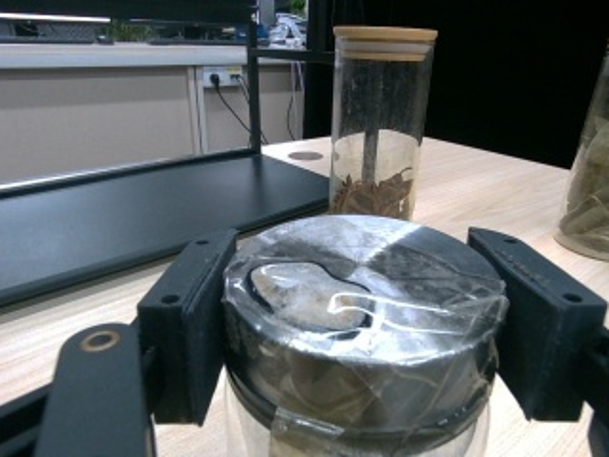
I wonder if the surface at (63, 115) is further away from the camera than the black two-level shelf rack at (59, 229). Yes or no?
yes
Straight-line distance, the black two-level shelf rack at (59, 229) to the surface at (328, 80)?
1.36 m
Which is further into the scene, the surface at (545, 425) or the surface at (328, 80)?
the surface at (328, 80)
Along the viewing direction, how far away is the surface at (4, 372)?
0.20 m
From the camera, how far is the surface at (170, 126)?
1.66 m
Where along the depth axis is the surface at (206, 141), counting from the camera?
1.76 m
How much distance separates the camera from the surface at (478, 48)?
1.08 m
